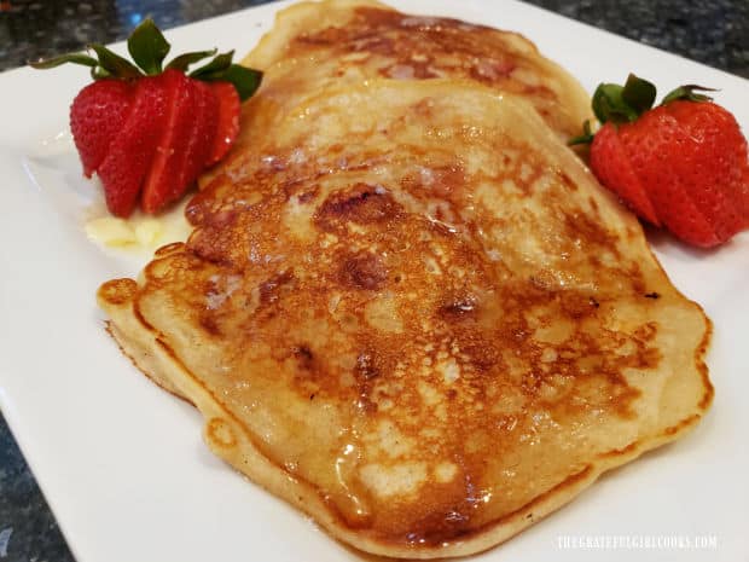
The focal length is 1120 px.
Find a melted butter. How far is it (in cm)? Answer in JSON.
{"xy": [138, 230], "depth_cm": 25.2}
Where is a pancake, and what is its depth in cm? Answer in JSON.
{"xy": [417, 320], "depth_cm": 21.7}
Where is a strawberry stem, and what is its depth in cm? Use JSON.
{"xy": [155, 57], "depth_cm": 25.2}
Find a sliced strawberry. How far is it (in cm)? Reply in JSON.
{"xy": [172, 144], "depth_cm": 25.1}
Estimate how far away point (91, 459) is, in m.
0.198
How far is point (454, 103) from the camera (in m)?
0.245
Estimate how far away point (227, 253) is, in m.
0.233
